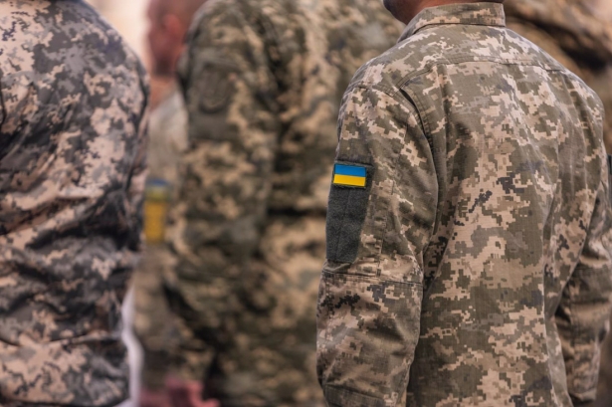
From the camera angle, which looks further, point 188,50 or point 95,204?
point 188,50

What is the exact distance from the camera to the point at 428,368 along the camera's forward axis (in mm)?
3027

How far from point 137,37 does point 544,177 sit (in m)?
10.9

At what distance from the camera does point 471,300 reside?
2.99 m

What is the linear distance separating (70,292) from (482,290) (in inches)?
39.4

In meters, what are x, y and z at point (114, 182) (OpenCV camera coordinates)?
(-0.38, -0.04, 3.77)

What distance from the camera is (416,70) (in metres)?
2.94

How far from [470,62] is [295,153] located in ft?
6.10

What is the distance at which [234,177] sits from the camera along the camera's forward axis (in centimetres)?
471

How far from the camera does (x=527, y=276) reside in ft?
9.92

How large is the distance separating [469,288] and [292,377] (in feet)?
6.53

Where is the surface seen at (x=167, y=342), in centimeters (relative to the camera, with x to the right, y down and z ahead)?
(-35, 35, 476)

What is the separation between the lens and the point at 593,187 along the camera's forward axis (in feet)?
10.8

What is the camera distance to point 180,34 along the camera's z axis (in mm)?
8078

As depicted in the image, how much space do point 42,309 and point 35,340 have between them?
0.20ft

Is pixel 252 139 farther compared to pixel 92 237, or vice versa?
pixel 252 139

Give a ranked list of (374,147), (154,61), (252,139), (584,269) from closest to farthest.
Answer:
(374,147) < (584,269) < (252,139) < (154,61)

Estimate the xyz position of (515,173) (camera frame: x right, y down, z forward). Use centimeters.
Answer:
(33, -5, 300)

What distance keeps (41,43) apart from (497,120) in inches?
39.0

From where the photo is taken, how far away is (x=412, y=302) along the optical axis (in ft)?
9.32

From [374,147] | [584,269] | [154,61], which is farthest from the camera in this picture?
[154,61]

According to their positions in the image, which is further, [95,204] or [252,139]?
[252,139]

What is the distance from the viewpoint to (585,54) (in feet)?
16.7
